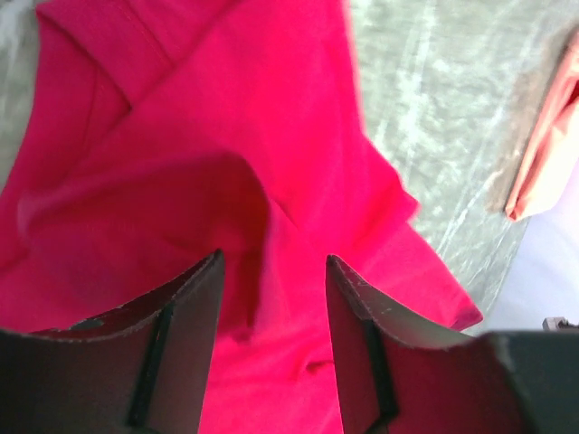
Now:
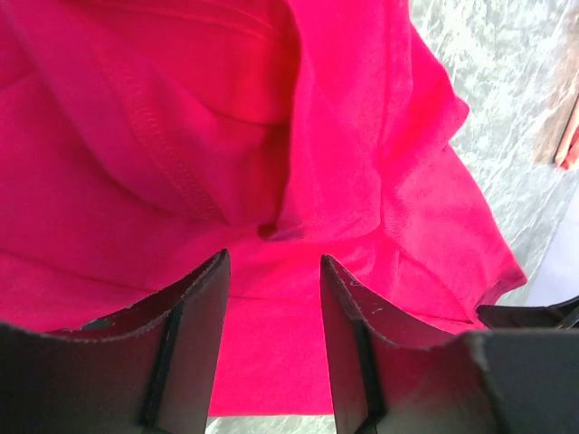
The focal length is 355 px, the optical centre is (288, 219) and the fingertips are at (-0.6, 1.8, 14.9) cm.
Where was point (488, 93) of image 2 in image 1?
[439, 171]
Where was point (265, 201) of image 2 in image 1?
[238, 309]
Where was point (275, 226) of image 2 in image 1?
[248, 322]
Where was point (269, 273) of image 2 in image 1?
[241, 362]
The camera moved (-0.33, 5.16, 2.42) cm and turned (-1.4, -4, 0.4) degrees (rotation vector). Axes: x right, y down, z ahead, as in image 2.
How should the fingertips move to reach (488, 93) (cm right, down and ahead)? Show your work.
Same point in image 1: (439, 171)
Lens distortion: small
With the camera's turn undone = (439, 171) rotated by (1.4, 4, -0.4) degrees = (469, 159)
Parallax in y = 159 − 93 = 66 px
Pixels from centre = 159 − 219 = -60 px
Depth = (focal length × move down − pixels from centre × move ahead) / parallax = (355 × 5.16 − (-60) × 2.42) / 66 = (1831.8 − (-145.2)) / 66 = 1977 / 66 = 30.0 cm
Right of the camera ≈ 17.1 cm
Down from the camera ≈ -10.8 cm
Offset = (right, down, depth) − fingertips = (17.1, -10.8, 30.0) − (-0.6, 1.8, 14.9) = (17.7, -12.6, 15.1) cm
Between the fingers? no
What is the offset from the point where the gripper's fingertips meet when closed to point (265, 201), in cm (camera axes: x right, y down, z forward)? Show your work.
Same point in image 1: (238, 309)
Lens distortion: small
With the camera's turn undone = (238, 309) rotated by (1.4, 4, -0.4) degrees = (264, 299)
Parallax in y = 299 − 201 = 98 px
Pixels from centre = 299 − 219 = 80 px
Depth = (focal length × move down − pixels from centre × move ahead) / parallax = (355 × 5.16 − 80 × 2.42) / 98 = (1831.8 − 193.6) / 98 = 1638.2 / 98 = 16.7 cm
Right of the camera = (x − centre x) × depth / focal length = (265 − 288) × 16.7 / 355 = -1.1 cm
Down from the camera = (y − centre y) × depth / focal length = (201 − 219) × 16.7 / 355 = -0.8 cm
Offset = (right, down, depth) − fingertips = (-1.1, -0.8, 16.7) − (-0.6, 1.8, 14.9) = (-0.5, -2.6, 1.8) cm
Between the fingers? no
